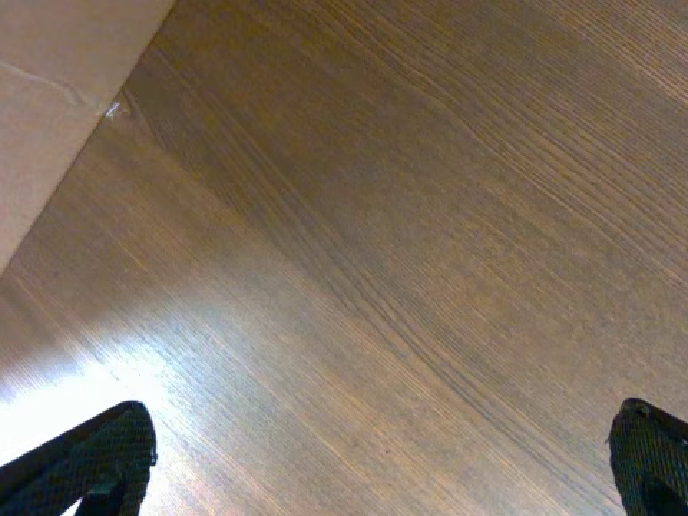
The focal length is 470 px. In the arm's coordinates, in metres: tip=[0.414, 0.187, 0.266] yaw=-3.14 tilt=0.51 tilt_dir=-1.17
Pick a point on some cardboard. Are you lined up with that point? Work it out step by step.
Cardboard: at (30, 58)
Where the gripper would land: (462, 307)
Error right in the picture ≈ -0.331 m
Error up in the picture ≈ 0.193 m
Picture right, in the arm's axes = (cos(yaw), sin(yaw)) = (cos(-3.14), sin(-3.14)) = (-1.000, -0.002)
Picture up, in the arm's axes = (-sin(yaw), cos(yaw)) = (0.002, -1.000)
Move = error right × picture right + error up × picture up = -0.331 × (-1.000, -0.002) + 0.193 × (0.002, -1.000) = (0.331, -0.192) m
New position = tip + move = (0.414, 0.187) + (0.331, -0.192) = (0.745, -0.005) m
Length of the move = √(0.331² + (-0.192)²) = 0.383 m
Lined up (within 0.02 m)? 0.383 ≥ 0.02, so no
